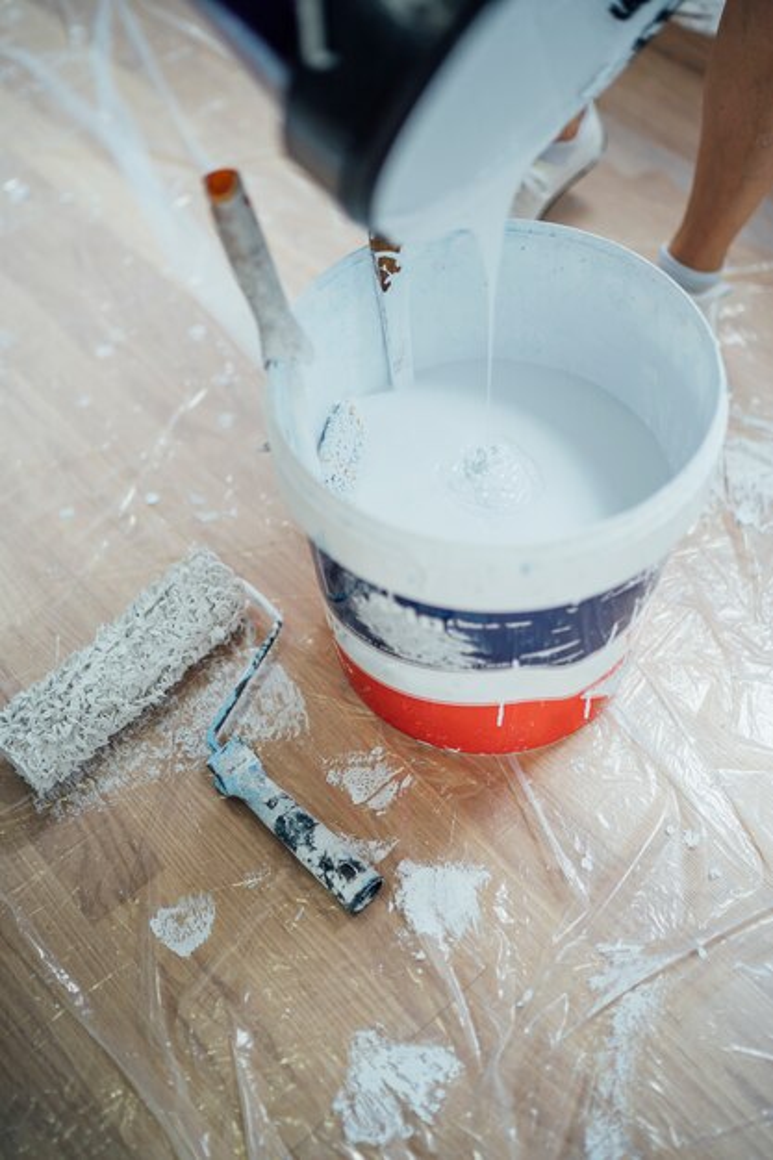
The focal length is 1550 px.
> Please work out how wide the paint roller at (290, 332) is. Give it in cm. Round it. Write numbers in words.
Eleven centimetres
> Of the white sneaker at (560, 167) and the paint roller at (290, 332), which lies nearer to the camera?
The paint roller
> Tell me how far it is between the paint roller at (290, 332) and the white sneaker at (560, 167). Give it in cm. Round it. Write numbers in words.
Sixty-three centimetres
